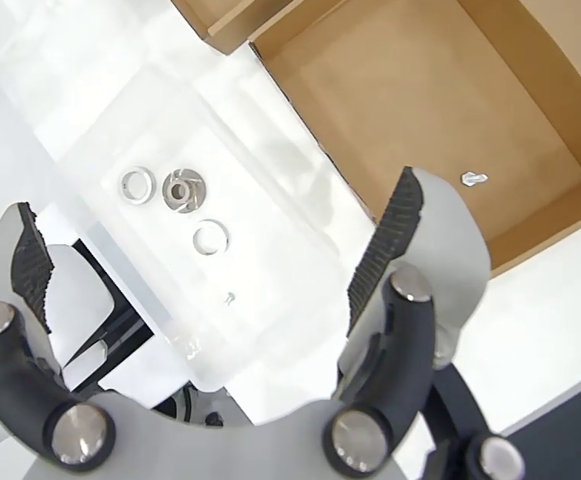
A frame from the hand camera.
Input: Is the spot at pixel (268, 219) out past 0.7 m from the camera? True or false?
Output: False.
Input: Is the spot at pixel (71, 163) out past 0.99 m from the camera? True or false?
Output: False.
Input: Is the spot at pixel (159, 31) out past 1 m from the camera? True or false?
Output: False.
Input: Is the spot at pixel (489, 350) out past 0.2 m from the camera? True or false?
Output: True.
